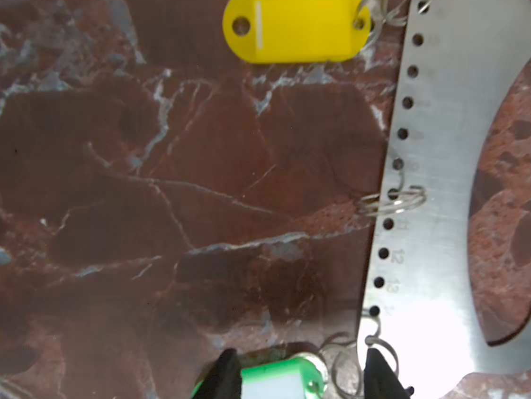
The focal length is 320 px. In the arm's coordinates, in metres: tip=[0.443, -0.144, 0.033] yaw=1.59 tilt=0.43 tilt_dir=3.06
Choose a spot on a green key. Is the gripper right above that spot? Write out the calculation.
Green key: pixel (275, 390)
Going straight down, the gripper lands at: (295, 332)
Offset right in the image ~ -0.007 m
Offset up in the image ~ -0.019 m
Image right, in the arm's axes = (cos(yaw), sin(yaw)) = (cos(1.59), sin(1.59)) = (-0.019, 1.000)
Image up, in the arm's axes = (-sin(yaw), cos(yaw)) = (-1.000, -0.019)
Move = offset right * image right + offset up * image up = -0.007 * (-0.019, 1.000) + (-0.019) * (-1.000, -0.019) = (0.019, -0.007) m
Target = tip + move = (0.443, -0.144) + (0.019, -0.007) = (0.462, -0.151) m
Distance to move = sqrt(0.019**2 + (-0.007)**2) = 0.02025 m
Lined up (within 0.02 m)? 0.02025 >= 0.02, so no
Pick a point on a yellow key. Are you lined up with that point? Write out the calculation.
Yellow key: pixel (291, 23)
Going straight down, the gripper lands at: (295, 332)
Offset right in the image ~ -0.001 m
Offset up in the image ~ 0.100 m
Image right, in the arm's axes = (cos(yaw), sin(yaw)) = (cos(1.59), sin(1.59)) = (-0.019, 1.000)
Image up, in the arm's axes = (-sin(yaw), cos(yaw)) = (-1.000, -0.019)
Move = offset right * image right + offset up * image up = -0.001 * (-0.019, 1.000) + 0.100 * (-1.000, -0.019) = (-0.100, -0.003) m
Target = tip + move = (0.443, -0.144) + (-0.100, -0.003) = (0.343, -0.147) m
Distance to move = sqrt((-0.100)**2 + (-0.003)**2) = 0.100 m
Lined up (within 0.02 m)? 0.100 >= 0.02, so no
